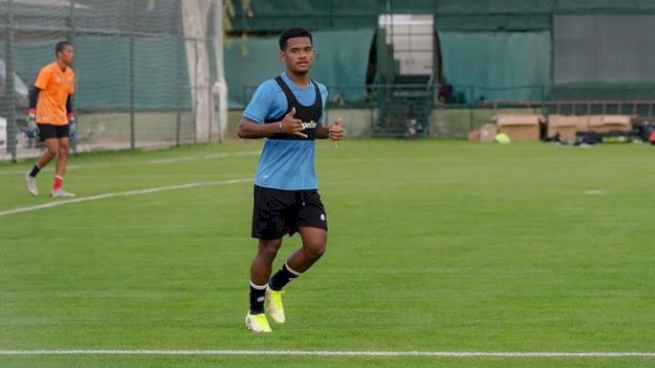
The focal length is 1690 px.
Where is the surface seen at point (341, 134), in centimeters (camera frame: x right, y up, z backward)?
(9, 32, -1101)

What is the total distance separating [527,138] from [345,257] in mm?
31329

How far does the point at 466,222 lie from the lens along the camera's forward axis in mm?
18922

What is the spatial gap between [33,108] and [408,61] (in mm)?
28598

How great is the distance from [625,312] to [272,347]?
279cm

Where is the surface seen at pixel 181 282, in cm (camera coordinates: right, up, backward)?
(-118, -80, -1359)

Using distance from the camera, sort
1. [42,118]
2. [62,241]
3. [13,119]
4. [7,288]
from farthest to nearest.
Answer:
1. [13,119]
2. [42,118]
3. [62,241]
4. [7,288]

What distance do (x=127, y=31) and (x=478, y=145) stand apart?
9682mm

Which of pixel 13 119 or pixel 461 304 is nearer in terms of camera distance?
pixel 461 304

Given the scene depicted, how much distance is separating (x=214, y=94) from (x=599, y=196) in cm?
2343

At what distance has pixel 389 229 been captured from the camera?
59.6 feet

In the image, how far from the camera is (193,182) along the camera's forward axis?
87.3ft

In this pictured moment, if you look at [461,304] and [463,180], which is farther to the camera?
[463,180]

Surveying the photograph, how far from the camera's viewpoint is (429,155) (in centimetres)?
3622

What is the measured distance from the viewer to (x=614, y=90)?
4944cm

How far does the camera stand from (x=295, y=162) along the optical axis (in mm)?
10938

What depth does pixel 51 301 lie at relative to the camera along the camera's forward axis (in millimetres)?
12531

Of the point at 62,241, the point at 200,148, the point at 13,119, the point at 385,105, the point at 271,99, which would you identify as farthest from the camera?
the point at 385,105

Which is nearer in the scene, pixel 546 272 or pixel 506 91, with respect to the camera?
pixel 546 272

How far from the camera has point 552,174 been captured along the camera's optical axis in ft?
93.4

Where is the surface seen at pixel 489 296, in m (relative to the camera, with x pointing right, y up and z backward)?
(1.21, -0.84, -12.56)

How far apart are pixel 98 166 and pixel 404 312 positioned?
2031cm

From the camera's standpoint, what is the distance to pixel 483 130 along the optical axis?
46.9 meters
